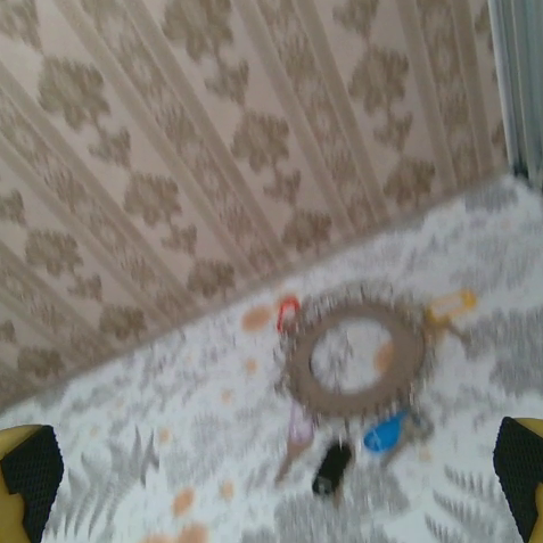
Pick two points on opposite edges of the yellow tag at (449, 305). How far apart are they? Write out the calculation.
Physical span ~ 4.7 cm
Endpoints: (428, 314), (475, 296)
Span in the image = sqrt((475 - 428)**2 + (314 - 296)**2) = 50 px
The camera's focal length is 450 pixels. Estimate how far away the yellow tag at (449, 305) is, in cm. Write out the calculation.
Depth = focal length * physical span / span in the image = 450 * 4.7 / 50 = 42.3 cm
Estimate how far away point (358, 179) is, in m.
0.539
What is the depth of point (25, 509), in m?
0.082
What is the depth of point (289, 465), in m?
0.387
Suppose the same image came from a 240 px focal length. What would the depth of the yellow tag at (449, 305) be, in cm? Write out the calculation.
Depth = focal length * physical span / span in the image = 240 * 4.7 / 50 = 22.6 cm
